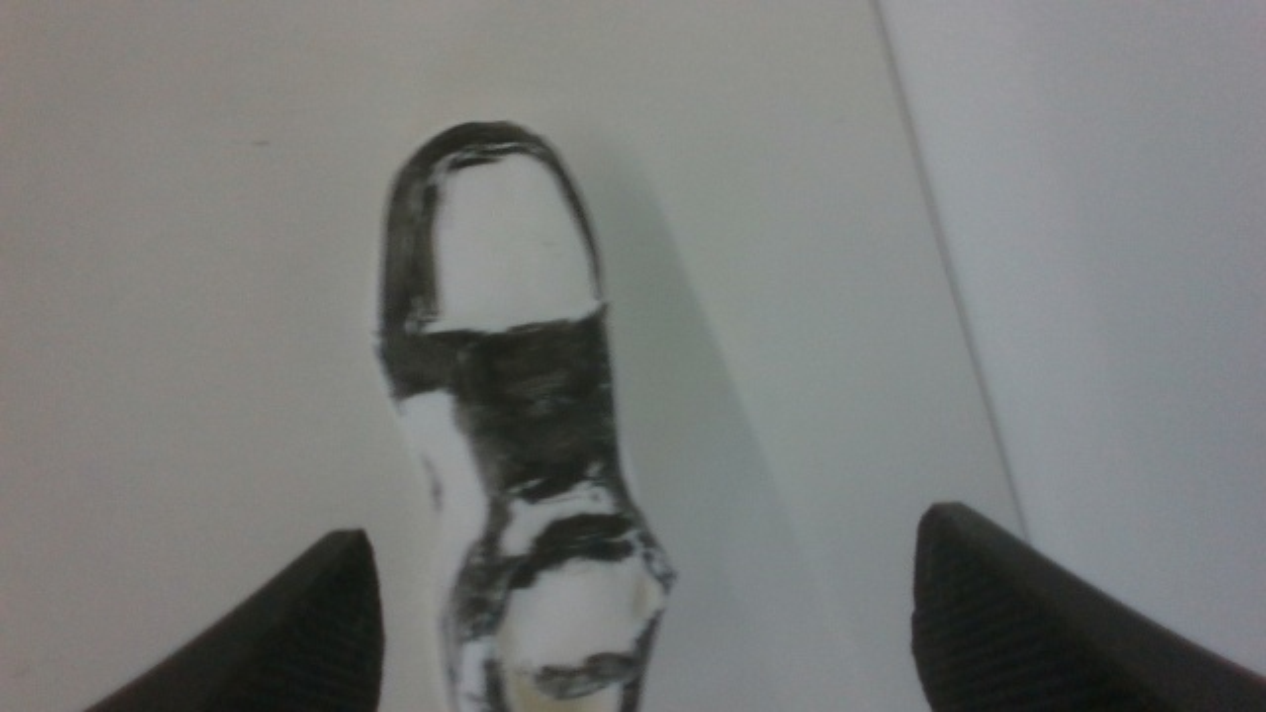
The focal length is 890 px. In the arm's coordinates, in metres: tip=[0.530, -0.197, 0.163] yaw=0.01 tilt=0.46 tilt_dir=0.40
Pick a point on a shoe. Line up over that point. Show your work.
Shoe: pixel (519, 436)
Going straight down, the gripper lands at: (501, 431)
Error right in the picture ~ 0.004 m
Error up in the picture ~ -0.001 m
Picture right, in the arm's axes = (cos(yaw), sin(yaw)) = (cos(0.01), sin(0.01)) = (1.000, 0.010)
Picture up, in the arm's axes = (-sin(yaw), cos(yaw)) = (-0.010, 1.000)
Move = error right * picture right + error up * picture up = 0.004 * (1.000, 0.010) + (-0.001) * (-0.010, 1.000) = (0.004, -0.001) m
Goal = tip + move = (0.530, -0.197) + (0.004, -0.001) = (0.534, -0.198) m
Length of the move = sqrt(0.004**2 + (-0.001)**2) = 0.004 m
Already lined up (within 0.02 m)? 0.004 < 0.02, so yes
